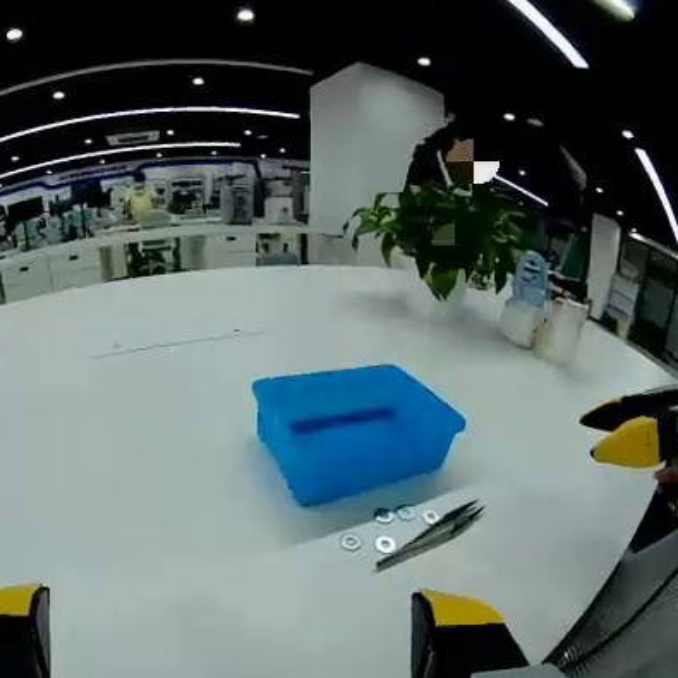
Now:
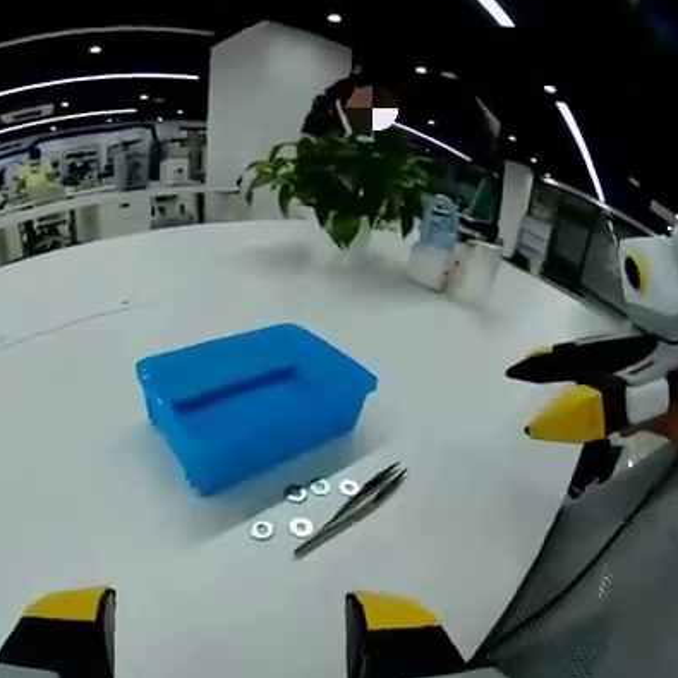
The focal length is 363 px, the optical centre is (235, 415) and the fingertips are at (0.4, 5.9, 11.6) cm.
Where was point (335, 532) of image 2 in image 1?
[415, 553]
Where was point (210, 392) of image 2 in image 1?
[316, 418]
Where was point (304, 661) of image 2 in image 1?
[374, 662]
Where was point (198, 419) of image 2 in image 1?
[305, 440]
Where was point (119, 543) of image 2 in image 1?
[219, 540]
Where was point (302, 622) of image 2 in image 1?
[378, 627]
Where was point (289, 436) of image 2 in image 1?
[384, 462]
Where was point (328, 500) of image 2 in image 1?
[412, 525]
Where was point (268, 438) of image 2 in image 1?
[366, 460]
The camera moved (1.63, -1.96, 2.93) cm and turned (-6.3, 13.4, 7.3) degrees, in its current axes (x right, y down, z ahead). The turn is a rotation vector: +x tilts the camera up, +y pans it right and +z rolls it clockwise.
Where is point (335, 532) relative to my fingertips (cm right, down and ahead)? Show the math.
Match in image 1: (415, 553)
Lens distortion: too large to triangulate
Estimated depth ≈ 23.2 cm
Right of the camera ≈ 6.9 cm
Down from the camera ≈ 8.0 cm
From the fingertips = (right, down, depth) - fingertips = (6.9, 8.0, 23.2) - (0.4, 5.9, 11.6) = (6.5, 2.1, 11.6) cm
Between the fingers? no
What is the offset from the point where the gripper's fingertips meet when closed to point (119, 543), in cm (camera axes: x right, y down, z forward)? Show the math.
Match in image 1: (219, 540)
Lens distortion: too large to triangulate
Estimated depth ≈ 22.2 cm
Right of the camera ≈ -7.7 cm
Down from the camera ≈ 8.5 cm
From the fingertips = (right, down, depth) - fingertips = (-7.7, 8.5, 22.2) - (0.4, 5.9, 11.6) = (-8.1, 2.6, 10.6) cm
Between the fingers? no
